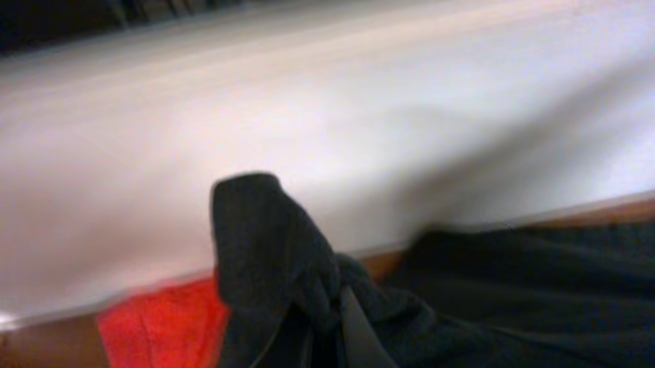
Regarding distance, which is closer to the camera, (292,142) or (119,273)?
(292,142)

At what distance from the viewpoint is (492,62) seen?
299mm

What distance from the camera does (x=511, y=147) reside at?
401mm

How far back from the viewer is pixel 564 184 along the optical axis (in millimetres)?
492

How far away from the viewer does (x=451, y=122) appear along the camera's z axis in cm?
35.1

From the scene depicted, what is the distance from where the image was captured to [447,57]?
288mm

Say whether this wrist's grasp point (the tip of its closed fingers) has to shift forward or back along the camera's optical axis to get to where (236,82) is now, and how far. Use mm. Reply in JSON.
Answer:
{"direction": "forward", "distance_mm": 180}

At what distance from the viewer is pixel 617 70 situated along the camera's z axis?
0.330 m

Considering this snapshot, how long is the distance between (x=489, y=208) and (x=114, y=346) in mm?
608

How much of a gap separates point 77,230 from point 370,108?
0.375 m

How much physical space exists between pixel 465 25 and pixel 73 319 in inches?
27.46

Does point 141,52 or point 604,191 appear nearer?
point 141,52

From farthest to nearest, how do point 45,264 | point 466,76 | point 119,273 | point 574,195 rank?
1. point 574,195
2. point 119,273
3. point 45,264
4. point 466,76

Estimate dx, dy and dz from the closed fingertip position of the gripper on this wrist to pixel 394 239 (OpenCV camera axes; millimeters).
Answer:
(108, 56, 448)

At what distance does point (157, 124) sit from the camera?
0.295m

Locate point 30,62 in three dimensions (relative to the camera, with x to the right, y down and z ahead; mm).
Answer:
(-252, -103, 277)

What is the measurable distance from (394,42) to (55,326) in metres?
0.670

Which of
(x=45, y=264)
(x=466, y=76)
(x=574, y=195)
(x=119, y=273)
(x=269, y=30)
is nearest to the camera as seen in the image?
(x=269, y=30)

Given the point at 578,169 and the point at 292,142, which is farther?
the point at 578,169

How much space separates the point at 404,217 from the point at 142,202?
345 millimetres

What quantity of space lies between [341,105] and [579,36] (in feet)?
0.721

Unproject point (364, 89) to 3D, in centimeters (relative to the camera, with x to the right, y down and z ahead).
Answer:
(3.3, -8.6, 30.0)

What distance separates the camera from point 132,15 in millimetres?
278

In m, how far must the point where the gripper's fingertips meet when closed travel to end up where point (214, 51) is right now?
0.234

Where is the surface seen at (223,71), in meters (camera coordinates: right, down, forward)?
(-0.085, -0.092, 0.266)

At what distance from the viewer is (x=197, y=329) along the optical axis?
483mm

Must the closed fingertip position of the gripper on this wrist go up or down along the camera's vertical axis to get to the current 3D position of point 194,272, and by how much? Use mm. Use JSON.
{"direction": "down", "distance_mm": 106}
